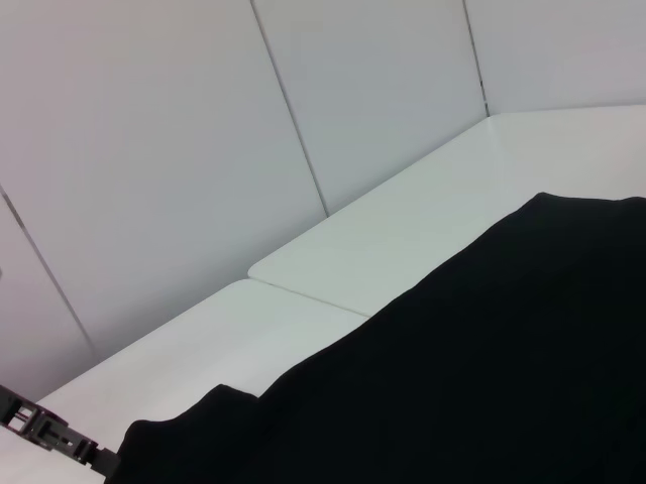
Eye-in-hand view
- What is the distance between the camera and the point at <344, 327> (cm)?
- 63.9 cm.
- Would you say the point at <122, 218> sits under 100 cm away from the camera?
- Yep.
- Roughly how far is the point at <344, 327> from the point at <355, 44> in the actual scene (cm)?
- 48.3 cm.
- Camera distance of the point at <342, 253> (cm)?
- 80.6 cm.
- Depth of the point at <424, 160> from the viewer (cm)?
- 102.0 cm.
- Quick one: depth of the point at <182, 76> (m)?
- 0.788 m.
